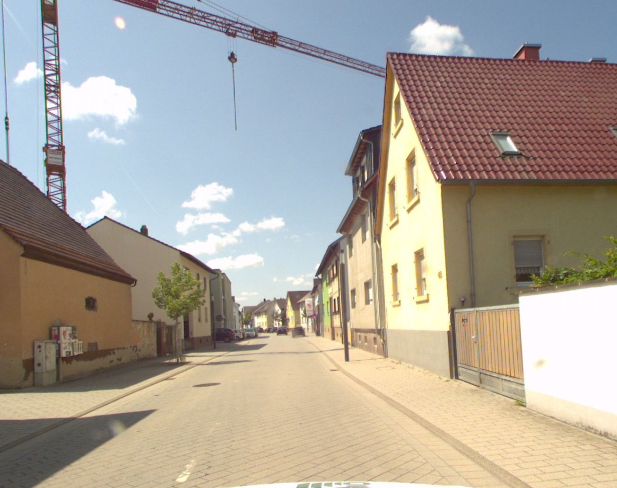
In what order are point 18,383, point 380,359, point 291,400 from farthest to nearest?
point 380,359 → point 18,383 → point 291,400

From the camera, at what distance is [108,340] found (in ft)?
66.3

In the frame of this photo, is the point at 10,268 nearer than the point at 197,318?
Yes

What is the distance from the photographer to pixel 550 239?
1173 cm

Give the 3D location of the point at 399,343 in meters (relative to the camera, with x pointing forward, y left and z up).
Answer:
(15.92, -3.30, -3.51)

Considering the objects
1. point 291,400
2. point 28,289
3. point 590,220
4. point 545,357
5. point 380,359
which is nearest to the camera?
point 545,357

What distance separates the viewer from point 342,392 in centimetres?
985

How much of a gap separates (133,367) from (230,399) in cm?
1282

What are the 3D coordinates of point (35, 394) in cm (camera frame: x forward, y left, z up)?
(1219, 726, -401)

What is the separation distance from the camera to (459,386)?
937 cm

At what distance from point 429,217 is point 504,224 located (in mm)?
1896

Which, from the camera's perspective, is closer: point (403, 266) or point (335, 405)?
point (335, 405)

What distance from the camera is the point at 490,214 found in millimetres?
11624

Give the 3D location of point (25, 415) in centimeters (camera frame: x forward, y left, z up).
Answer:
(907, 564, -341)

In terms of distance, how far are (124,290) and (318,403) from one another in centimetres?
1714

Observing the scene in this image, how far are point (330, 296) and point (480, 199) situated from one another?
101 feet

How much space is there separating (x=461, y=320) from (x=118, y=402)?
8.30m

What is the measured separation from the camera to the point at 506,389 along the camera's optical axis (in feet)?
25.9

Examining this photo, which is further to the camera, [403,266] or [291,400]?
[403,266]

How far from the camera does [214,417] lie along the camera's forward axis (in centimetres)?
760

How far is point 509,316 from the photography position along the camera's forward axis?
7852mm

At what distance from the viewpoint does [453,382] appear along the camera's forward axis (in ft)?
33.4

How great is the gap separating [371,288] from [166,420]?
1435 centimetres
